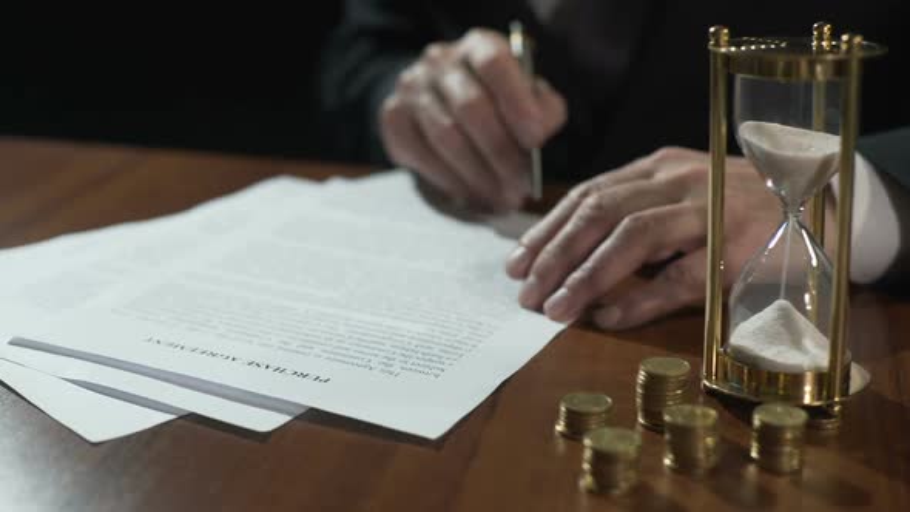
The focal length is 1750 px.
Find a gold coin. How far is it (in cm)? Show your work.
Position in the image: (779, 417)
Opposite edges: (753, 415), (807, 417)
Span in pixels = sqrt((807 - 753)^2 + (417 - 415)^2) = 54 px
Physical span: about 2.2 cm
Depth = focal length * physical span / span in pixels = 1750 * 2.2 / 54 = 71.3 cm
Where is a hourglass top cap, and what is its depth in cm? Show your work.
Position in the image: (793, 53)
Opposite edges: (708, 48), (884, 53)
Span in pixels = sqrt((884 - 708)^2 + (53 - 48)^2) = 176 px
Physical span: about 7.1 cm
Depth = focal length * physical span / span in pixels = 1750 * 7.1 / 176 = 70.6 cm
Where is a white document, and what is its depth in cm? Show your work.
Position in the image: (324, 312)
Opposite edges: (23, 330), (560, 326)
Span in pixels = sqrt((560 - 23)^2 + (330 - 326)^2) = 537 px
Physical span: about 26.3 cm
Depth = focal length * physical span / span in pixels = 1750 * 26.3 / 537 = 85.7 cm
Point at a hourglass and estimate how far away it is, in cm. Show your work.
Position in the image: (793, 258)
Opposite edges: (781, 400), (790, 39)
Span in pixels = sqrt((790 - 781)^2 + (400 - 39)^2) = 361 px
Physical span: about 15.1 cm
Depth = focal length * physical span / span in pixels = 1750 * 15.1 / 361 = 73.2 cm
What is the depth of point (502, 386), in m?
0.778
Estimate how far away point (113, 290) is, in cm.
89.9
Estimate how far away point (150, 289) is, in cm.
90.1
